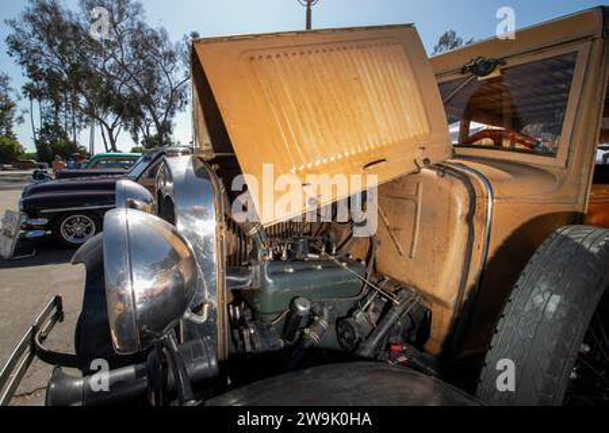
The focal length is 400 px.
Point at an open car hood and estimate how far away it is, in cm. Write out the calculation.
Pixel: (320, 104)
Edge pixels: (195, 102), (441, 110)
Size in pixels = √((441 − 195)² + (110 − 102)²) = 246 px
Actual size ≈ 89.3 cm
Distance from the camera = focal length × actual size / size in pixels = 400 × 89.3 / 246 = 145.2 cm
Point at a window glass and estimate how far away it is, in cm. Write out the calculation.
Pixel: (512, 107)
Edge pixels: (448, 122), (569, 92)
Size in pixels = √((569 − 448)² + (122 − 92)²) = 125 px
Actual size ≈ 56.6 cm
Distance from the camera = focal length × actual size / size in pixels = 400 × 56.6 / 125 = 181.1 cm
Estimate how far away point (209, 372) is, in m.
1.220
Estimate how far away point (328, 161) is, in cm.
140.3
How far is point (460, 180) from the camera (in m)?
1.433
